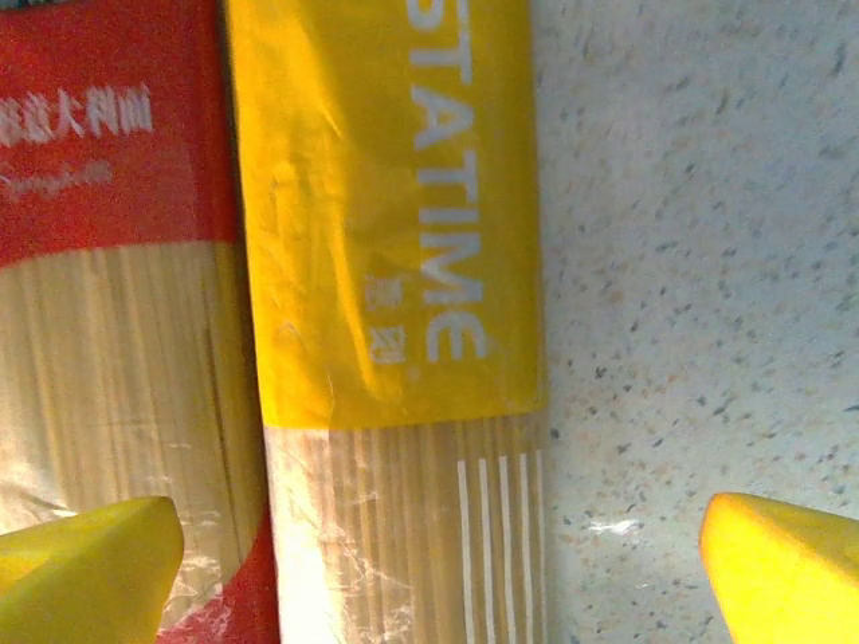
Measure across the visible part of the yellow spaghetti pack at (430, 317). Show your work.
Real span ~ 7.8 cm
Opposite edges: (255, 326), (540, 313)
Span in the image = sqrt((540 - 255)**2 + (326 - 313)**2) = 285 px
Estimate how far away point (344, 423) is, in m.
0.136
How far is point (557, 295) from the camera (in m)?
0.156
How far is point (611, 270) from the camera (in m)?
0.154
